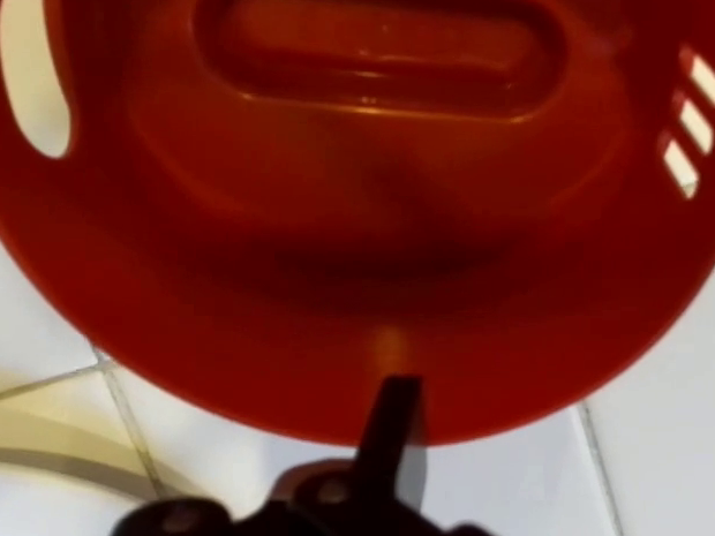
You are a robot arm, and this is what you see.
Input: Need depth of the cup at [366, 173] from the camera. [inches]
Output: That's 8.1 inches.
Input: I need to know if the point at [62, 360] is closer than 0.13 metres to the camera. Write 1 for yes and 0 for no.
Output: 0
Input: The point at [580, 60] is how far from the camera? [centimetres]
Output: Estimated at 19.2 centimetres.
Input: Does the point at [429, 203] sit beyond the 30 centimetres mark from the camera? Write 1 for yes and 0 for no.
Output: 0
